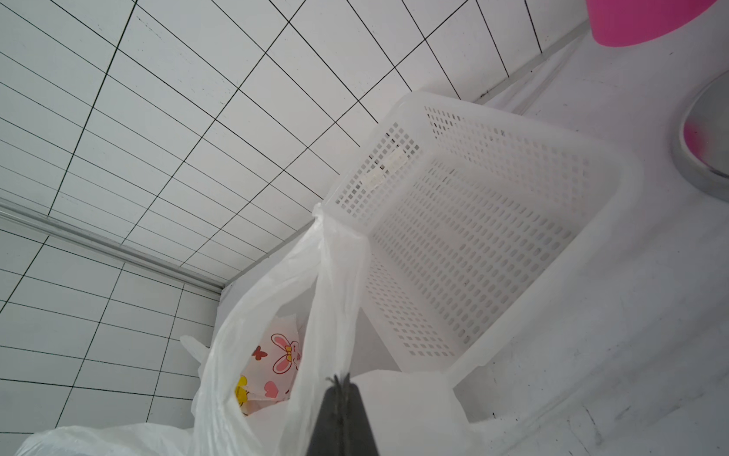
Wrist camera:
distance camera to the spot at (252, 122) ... 53.1 cm
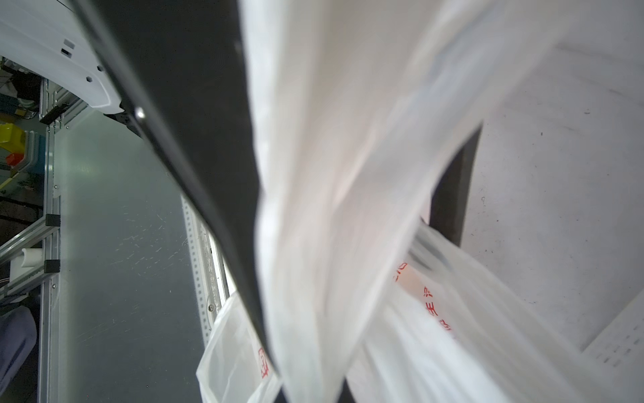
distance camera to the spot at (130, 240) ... 46.7 cm
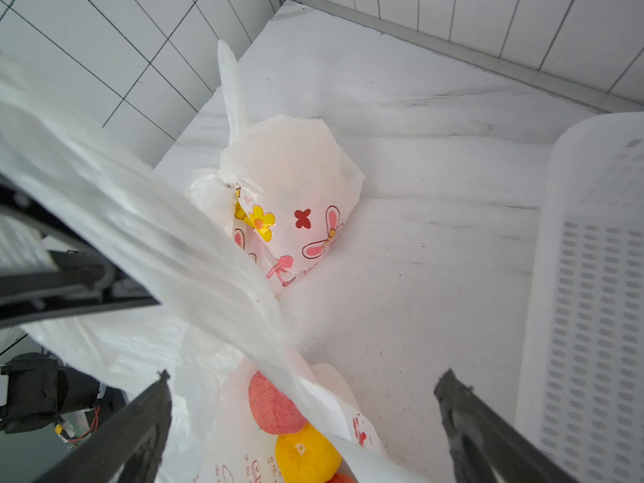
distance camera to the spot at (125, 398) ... 41.8 cm
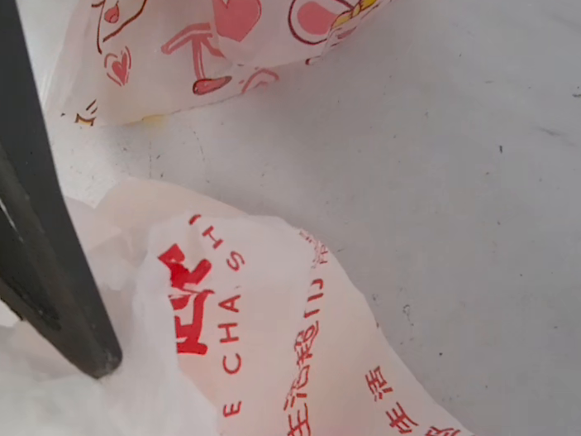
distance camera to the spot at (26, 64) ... 9.7 cm
